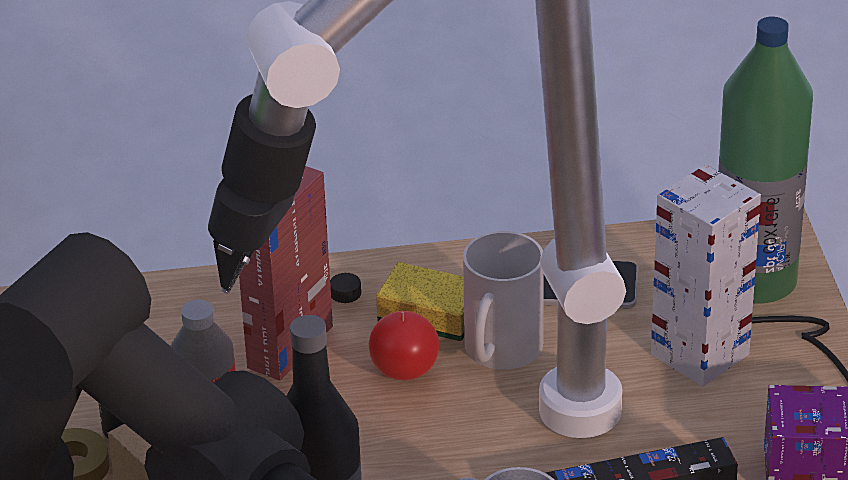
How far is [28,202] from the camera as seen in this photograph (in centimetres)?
378.0

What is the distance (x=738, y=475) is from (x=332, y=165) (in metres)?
1.544

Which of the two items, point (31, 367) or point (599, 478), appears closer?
point (31, 367)

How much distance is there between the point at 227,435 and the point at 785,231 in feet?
2.416

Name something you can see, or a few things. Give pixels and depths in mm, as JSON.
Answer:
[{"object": "box", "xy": [704, 274], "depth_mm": 2412}, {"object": "mug", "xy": [503, 300], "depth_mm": 2467}]

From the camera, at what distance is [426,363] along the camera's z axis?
8.152 ft

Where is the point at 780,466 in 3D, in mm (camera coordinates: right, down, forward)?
(330, 210, 2344)

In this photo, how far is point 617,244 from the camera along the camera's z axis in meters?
2.677

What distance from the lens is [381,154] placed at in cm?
385.5

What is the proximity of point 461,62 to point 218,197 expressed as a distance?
195.1cm

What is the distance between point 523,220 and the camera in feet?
12.193

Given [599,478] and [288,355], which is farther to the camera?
[288,355]

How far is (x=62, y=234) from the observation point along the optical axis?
12.193 feet

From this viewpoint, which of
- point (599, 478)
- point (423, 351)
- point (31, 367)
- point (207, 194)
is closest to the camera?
point (31, 367)

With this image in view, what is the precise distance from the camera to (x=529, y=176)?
12.473 feet

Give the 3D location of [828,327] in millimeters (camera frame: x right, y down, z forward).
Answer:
(408, 88, 2554)

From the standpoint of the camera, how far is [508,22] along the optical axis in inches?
162.88

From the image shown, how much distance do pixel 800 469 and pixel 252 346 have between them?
1.820 ft
